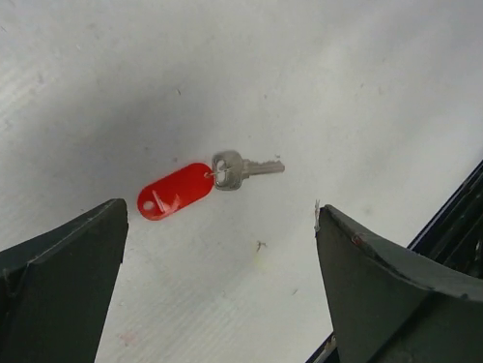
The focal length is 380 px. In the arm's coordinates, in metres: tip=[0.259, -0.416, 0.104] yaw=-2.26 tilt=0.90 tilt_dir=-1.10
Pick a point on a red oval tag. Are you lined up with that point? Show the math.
Red oval tag: at (186, 186)
Where the gripper would land if lowered straight down: (161, 185)
Offset right in the image ≈ 0.015 m
Offset up in the image ≈ -0.001 m
Image right, in the arm's axes = (cos(yaw), sin(yaw)) = (cos(-2.26), sin(-2.26)) = (-0.636, -0.772)
Image up, in the arm's axes = (-sin(yaw), cos(yaw)) = (0.772, -0.636)
Move = offset right × image right + offset up × image up = 0.015 × (-0.636, -0.772) + (-0.001) × (0.772, -0.636) = (-0.010, -0.011) m
New position = tip + move = (0.259, -0.416) + (-0.010, -0.011) = (0.249, -0.427) m
Distance to move = √((-0.010)² + (-0.011)²) = 0.015 m
Lined up (within 0.02 m)? 0.015 < 0.02, so yes
